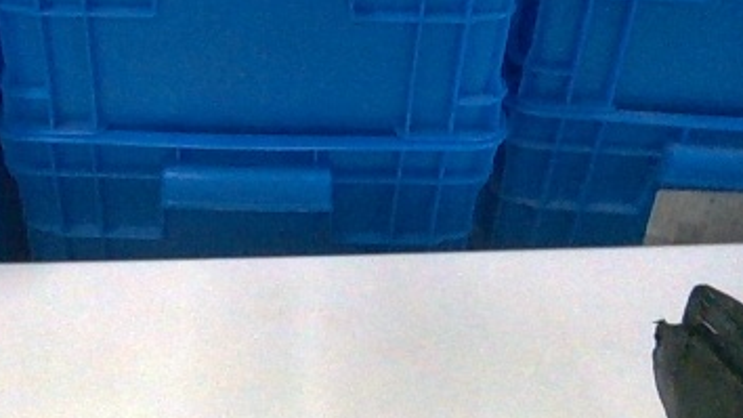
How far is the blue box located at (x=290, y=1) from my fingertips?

approx. 14.8 inches

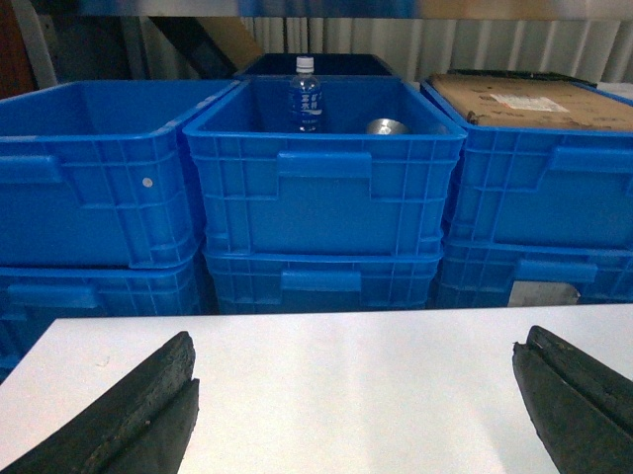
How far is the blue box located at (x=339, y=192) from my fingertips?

approx. 14.9 inches

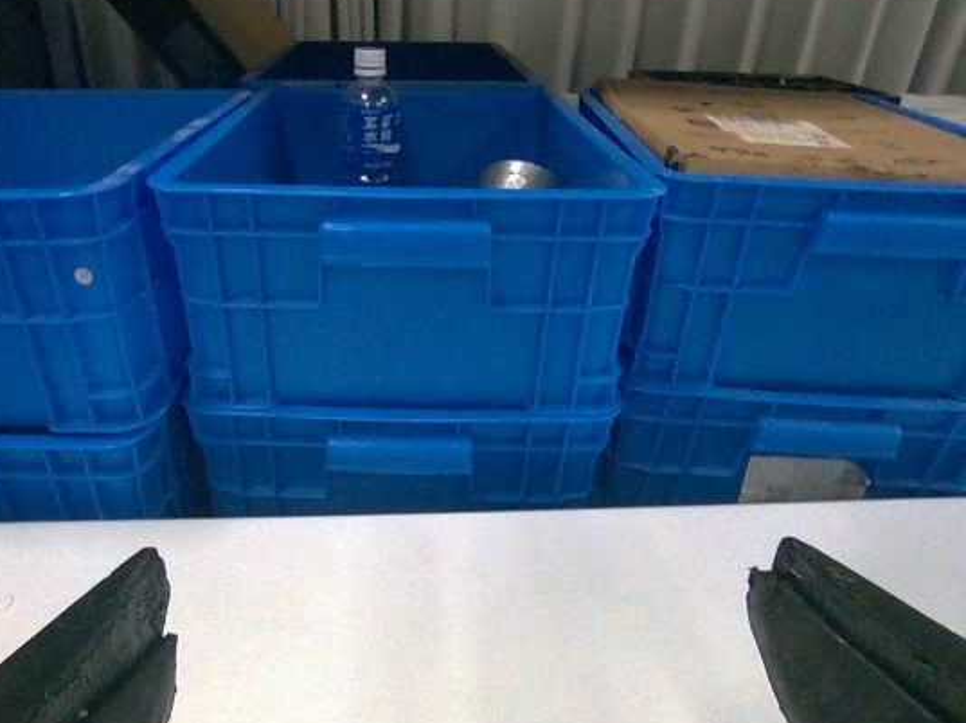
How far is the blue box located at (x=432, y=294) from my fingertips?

approx. 14.9 inches

